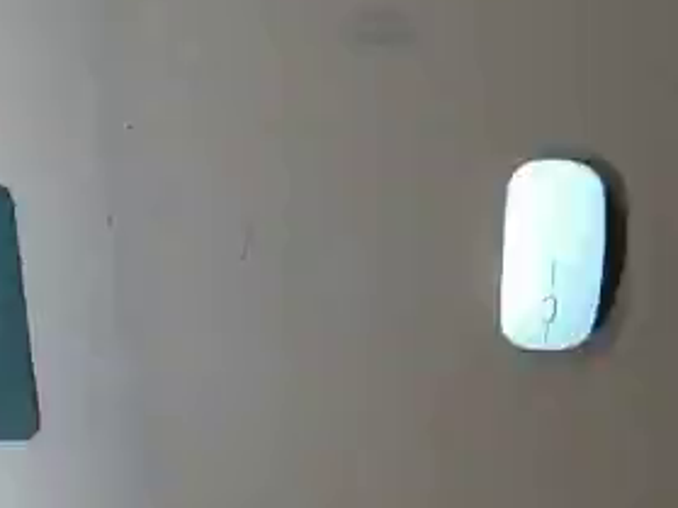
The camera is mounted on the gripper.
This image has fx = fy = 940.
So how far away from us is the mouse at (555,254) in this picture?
54.3 cm
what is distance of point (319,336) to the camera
57.7 cm
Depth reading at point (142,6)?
56.0 cm
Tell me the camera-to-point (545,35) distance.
54.9 cm
